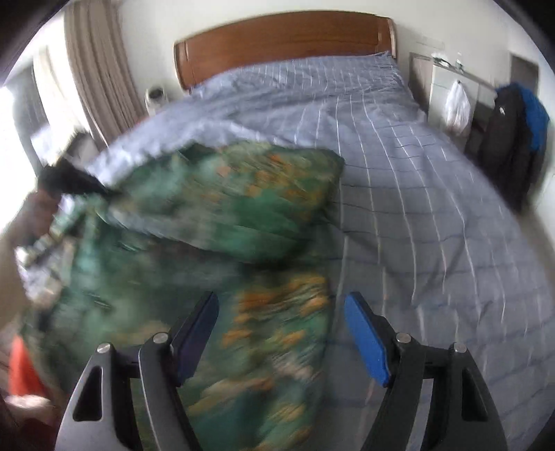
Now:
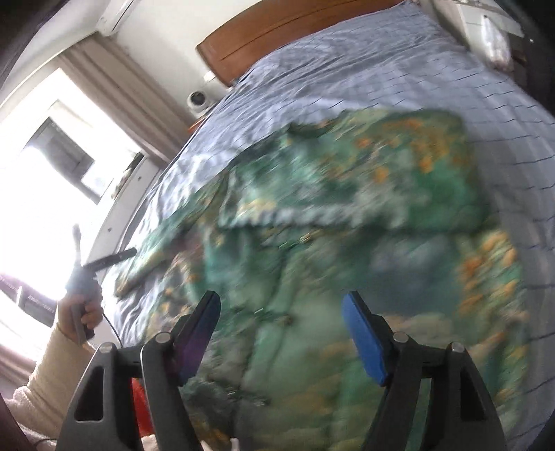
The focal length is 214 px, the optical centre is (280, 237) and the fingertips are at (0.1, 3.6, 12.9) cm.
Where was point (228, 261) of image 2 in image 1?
[96, 252]
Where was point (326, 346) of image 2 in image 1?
[115, 333]
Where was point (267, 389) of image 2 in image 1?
[82, 357]
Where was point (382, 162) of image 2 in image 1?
[222, 188]
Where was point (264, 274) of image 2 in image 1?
[107, 268]
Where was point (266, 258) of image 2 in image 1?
[116, 255]
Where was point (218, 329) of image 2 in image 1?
[71, 305]
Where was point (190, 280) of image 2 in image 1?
[70, 263]
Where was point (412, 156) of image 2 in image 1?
[247, 185]
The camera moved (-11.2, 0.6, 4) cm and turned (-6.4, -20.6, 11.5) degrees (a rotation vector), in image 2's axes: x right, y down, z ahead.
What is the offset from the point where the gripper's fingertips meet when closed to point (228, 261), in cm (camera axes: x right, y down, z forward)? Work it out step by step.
Same point in image 1: (96, 252)
Lens distortion: too large to triangulate
Estimated depth: about 30.1 cm
Right of the camera = (x - centre x) * depth / focal length = (228 - 280) * 30.1 / 214 = -7.3 cm
Down from the camera = (y - centre y) * depth / focal length = (261 - 237) * 30.1 / 214 = 3.4 cm
From the fingertips = (right, down, depth) - fingertips = (-7.3, 3.4, 30.1) - (0.1, 3.6, 12.9) = (-7.4, -0.2, 17.2) cm
Is that point where the fingertips would close? no
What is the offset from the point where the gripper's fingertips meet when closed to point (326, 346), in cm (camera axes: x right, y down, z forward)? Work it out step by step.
Same point in image 1: (115, 333)
Lens distortion: too large to triangulate
Estimated depth: about 15.7 cm
Right of the camera: about 3.8 cm
Down from the camera: about 8.9 cm
From the fingertips = (right, down, depth) - fingertips = (3.8, 8.9, 15.7) - (0.1, 3.6, 12.9) = (3.7, 5.3, 2.8) cm
Is that point where the fingertips would close? no
